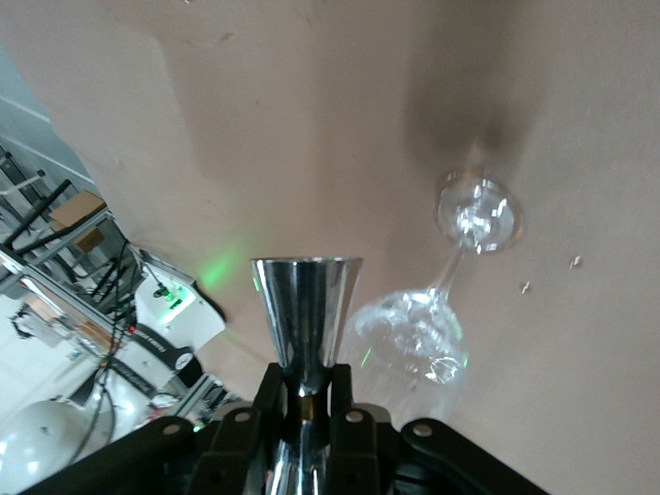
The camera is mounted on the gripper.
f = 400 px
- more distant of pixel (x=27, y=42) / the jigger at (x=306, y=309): pixel (x=27, y=42)
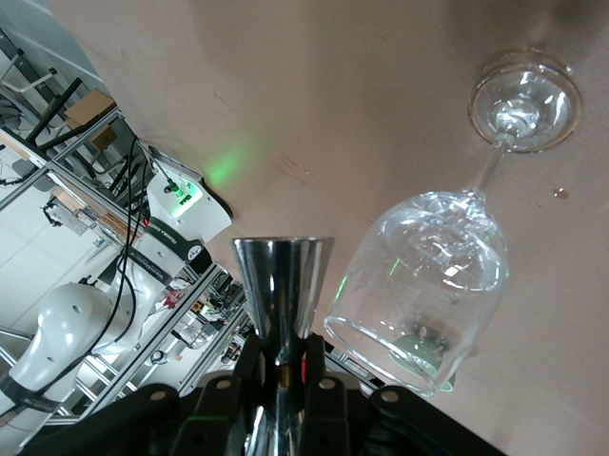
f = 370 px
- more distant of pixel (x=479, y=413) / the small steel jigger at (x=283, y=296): pixel (x=479, y=413)
